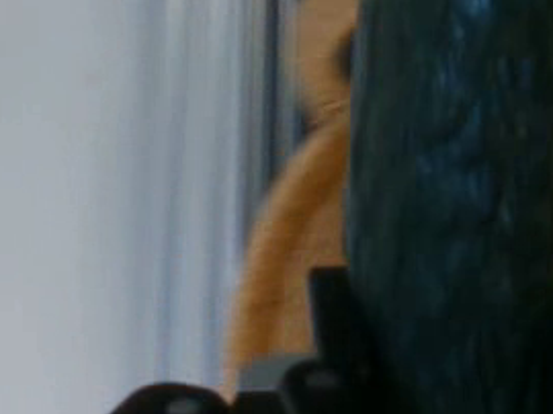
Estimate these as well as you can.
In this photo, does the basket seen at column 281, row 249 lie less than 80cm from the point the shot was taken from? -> Yes.
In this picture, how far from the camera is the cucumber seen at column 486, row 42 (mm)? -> 149mm.
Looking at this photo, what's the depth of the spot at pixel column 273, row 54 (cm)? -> 61.2cm.
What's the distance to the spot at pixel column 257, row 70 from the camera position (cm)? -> 60.9cm.
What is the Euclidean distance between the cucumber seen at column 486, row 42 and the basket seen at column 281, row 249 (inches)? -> 13.7in.
